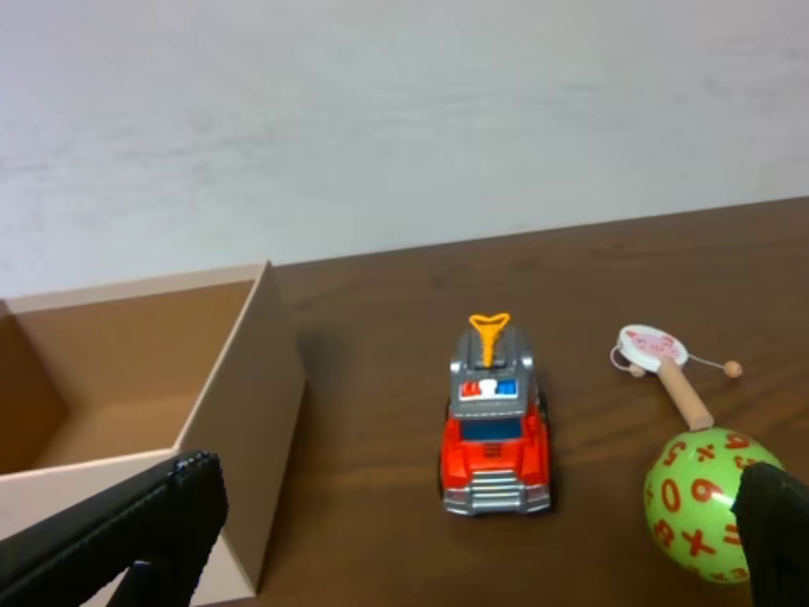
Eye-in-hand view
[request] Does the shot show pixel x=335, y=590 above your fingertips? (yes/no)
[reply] no
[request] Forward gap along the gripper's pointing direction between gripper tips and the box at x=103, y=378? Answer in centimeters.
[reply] about 27.3 cm
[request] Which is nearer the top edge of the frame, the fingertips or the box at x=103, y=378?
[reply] the box at x=103, y=378
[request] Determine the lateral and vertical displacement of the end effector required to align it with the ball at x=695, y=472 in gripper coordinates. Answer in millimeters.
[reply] 94 mm to the right, then 94 mm down
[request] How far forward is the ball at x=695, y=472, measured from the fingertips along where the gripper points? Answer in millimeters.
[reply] about 113 mm
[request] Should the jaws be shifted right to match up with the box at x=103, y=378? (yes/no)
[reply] no
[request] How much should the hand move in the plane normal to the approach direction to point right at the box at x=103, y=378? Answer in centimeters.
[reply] 28.1 cm to the left, then 15.1 cm down
